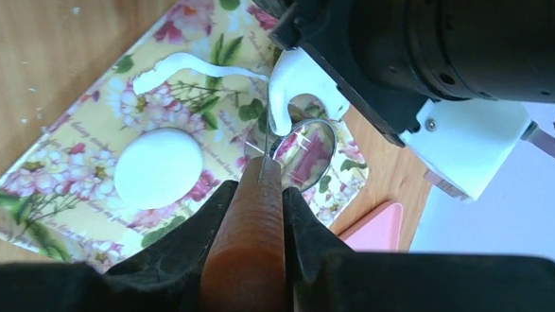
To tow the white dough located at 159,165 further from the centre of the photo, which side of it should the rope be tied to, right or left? left
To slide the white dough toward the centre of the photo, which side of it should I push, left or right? left
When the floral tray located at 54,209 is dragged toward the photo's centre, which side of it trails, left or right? left
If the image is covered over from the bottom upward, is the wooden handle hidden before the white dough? yes
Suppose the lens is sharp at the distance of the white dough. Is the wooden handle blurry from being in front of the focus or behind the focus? in front of the focus
